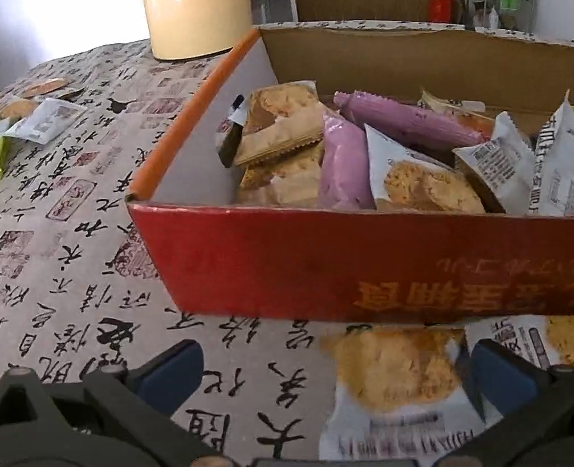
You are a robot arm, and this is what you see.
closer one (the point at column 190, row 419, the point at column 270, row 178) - The point at column 190, row 419.
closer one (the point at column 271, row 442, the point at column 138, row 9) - The point at column 271, row 442.
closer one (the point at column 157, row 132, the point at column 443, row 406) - The point at column 443, row 406.
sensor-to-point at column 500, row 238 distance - 13.5cm.
